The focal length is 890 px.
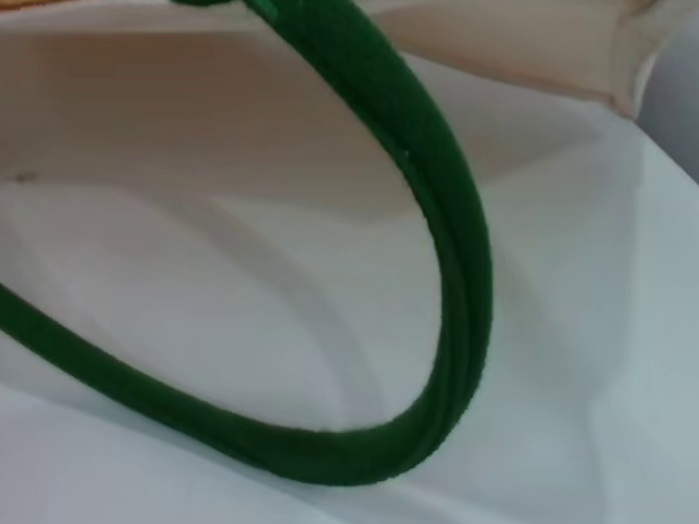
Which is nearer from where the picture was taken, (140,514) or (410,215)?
(140,514)

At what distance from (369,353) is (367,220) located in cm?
6.3

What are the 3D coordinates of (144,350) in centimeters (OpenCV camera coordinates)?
(-6.3, 2.7, 28.2)

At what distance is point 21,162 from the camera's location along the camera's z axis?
1.102 feet

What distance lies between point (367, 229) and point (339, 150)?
4.6cm

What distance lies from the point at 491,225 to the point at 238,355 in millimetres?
113

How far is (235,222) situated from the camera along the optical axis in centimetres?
32.5

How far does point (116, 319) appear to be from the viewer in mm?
290

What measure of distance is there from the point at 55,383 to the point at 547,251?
17.6cm

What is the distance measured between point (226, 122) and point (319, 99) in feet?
0.14

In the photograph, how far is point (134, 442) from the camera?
26.0cm

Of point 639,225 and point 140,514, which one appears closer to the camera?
point 140,514

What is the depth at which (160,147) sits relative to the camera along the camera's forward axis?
1.146 ft

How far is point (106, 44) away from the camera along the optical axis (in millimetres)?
391

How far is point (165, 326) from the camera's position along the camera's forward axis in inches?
11.39

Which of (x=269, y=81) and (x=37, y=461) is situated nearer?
(x=37, y=461)

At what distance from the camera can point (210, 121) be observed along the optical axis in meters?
0.36

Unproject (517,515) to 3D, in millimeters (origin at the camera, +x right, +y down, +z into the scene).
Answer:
(48, 73, 253)

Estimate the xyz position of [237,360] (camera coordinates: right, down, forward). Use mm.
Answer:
(-35, 31, 283)

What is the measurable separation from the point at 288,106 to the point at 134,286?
0.377 ft

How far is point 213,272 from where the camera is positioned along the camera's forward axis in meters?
0.31
